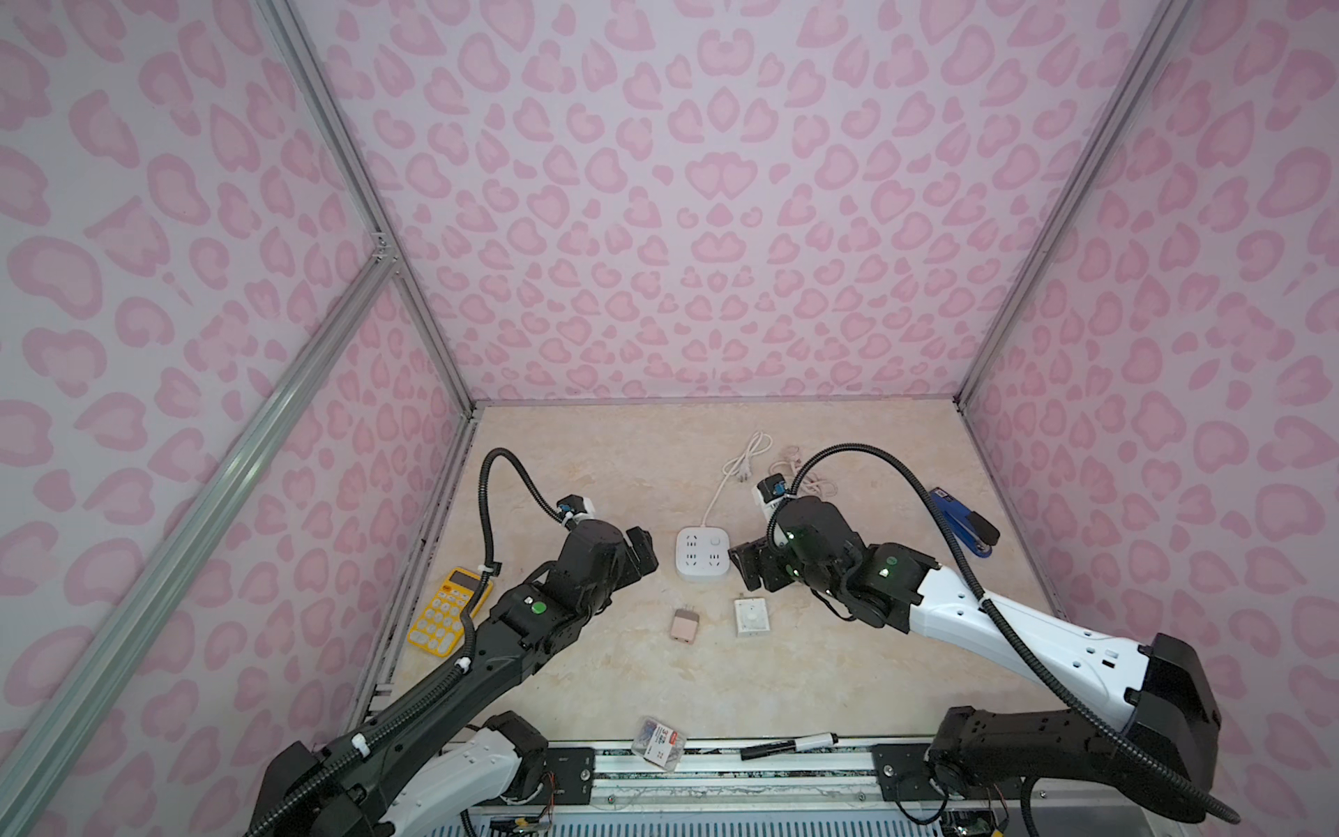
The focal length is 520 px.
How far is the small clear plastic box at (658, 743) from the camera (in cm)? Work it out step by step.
True size: about 7.7 cm
Opposite edges: (634, 731), (681, 755)
Size in pixels = sqrt((681 - 634)^2 + (755 - 731)^2) = 53 px
Depth = focal length * true size / size in pixels = 520 * 7.7 / 53 = 75.5 cm
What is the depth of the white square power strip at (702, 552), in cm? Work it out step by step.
True size: about 10.5 cm
Opposite edges: (702, 524), (702, 580)
Size in pixels = 580 - 524 = 56 px
Depth = focal length * true size / size in pixels = 520 * 10.5 / 56 = 97.5 cm
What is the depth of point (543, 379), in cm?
122.1
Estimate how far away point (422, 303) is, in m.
1.040
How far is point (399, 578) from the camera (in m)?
1.006
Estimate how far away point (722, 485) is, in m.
1.071
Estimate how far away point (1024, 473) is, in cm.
106.8
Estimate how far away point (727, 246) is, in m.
0.984
